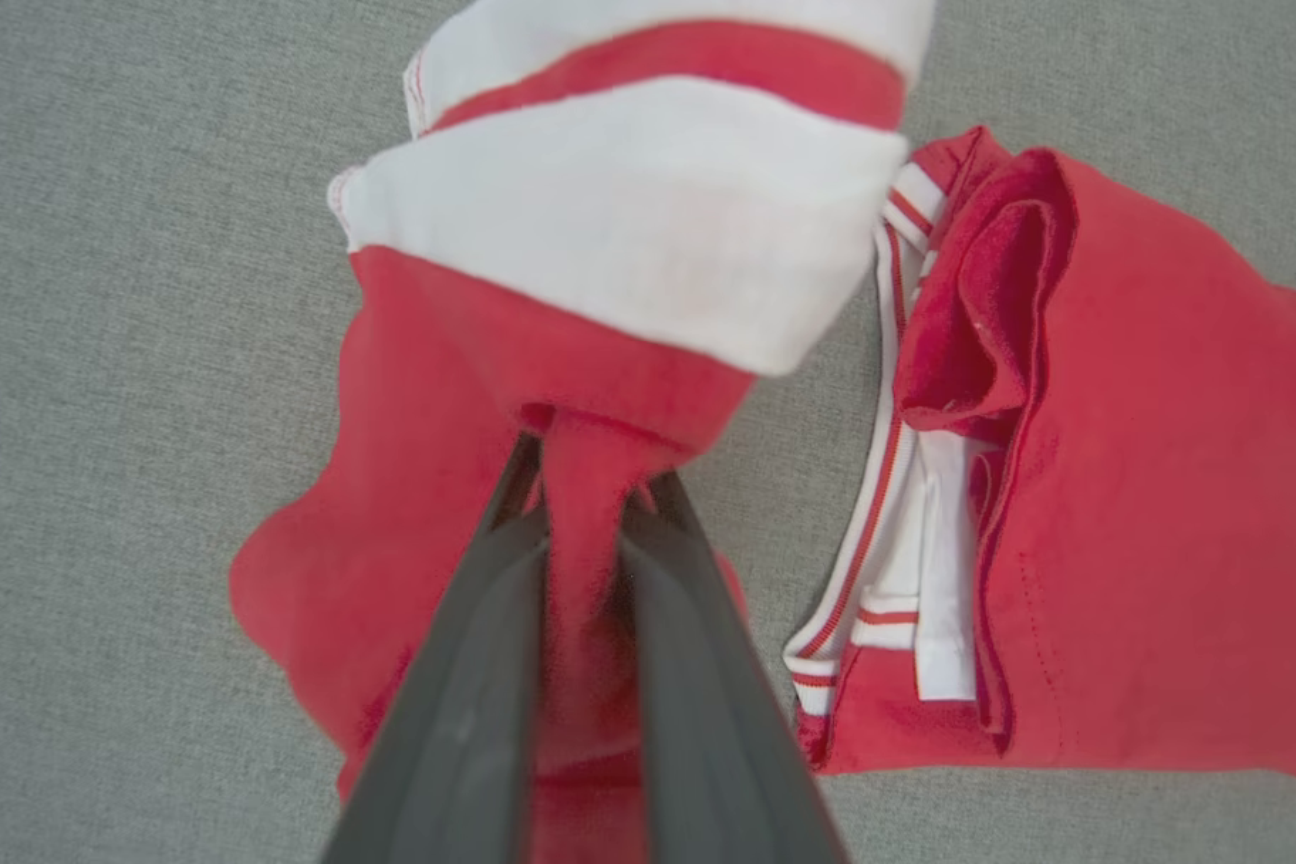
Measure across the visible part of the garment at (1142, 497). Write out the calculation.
True size: about 15.1 cm
Edge pixels: (1084, 766), (1203, 224)
Size in the image = sqrt((1203 - 1084)^2 + (766 - 224)^2) = 555 px
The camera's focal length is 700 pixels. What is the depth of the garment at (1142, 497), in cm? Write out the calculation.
Depth = focal length * true size / size in the image = 700 * 15.1 / 555 = 19.0 cm
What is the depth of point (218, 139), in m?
0.20
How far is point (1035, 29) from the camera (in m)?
0.24
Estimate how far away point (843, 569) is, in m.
0.20
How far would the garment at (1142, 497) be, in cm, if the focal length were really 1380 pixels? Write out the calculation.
Depth = focal length * true size / size in the image = 1380 * 15.1 / 555 = 37.5 cm
